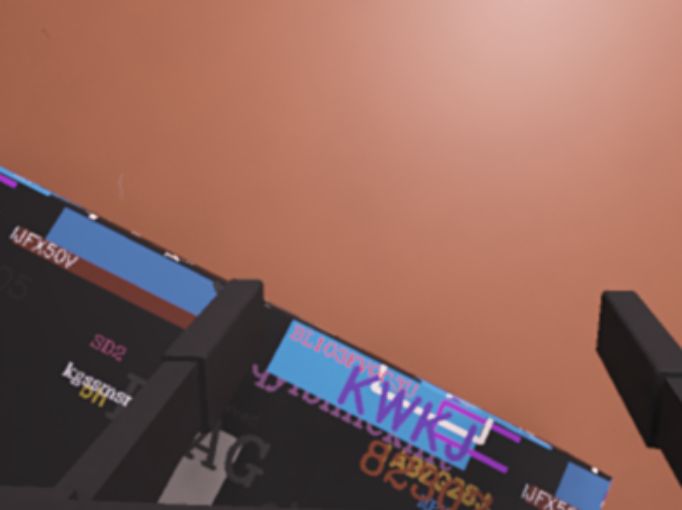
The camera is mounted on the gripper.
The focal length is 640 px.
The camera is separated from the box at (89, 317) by 0.175 meters.
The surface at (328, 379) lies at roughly 0.171 meters from the camera.
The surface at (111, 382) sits 0.173 meters from the camera.
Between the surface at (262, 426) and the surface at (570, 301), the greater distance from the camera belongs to the surface at (570, 301).
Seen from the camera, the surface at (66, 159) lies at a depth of 0.226 meters.
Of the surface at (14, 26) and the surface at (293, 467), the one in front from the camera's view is the surface at (293, 467).
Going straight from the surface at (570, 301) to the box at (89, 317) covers 0.149 meters.
